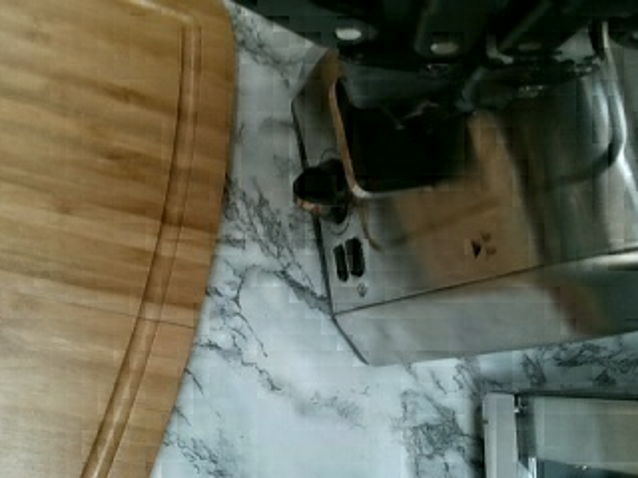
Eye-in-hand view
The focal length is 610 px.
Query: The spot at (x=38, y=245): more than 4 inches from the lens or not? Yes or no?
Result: Yes
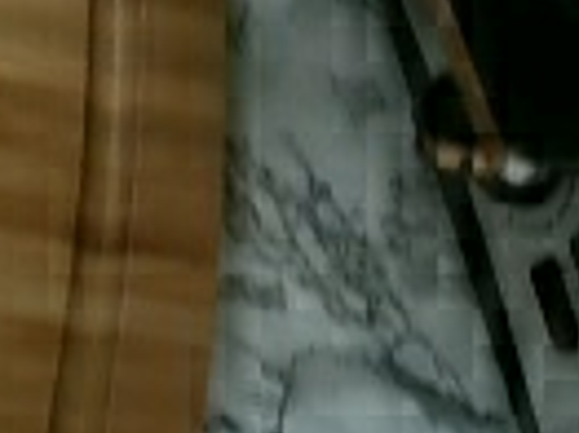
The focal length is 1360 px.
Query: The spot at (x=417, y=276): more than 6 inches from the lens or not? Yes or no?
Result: Yes
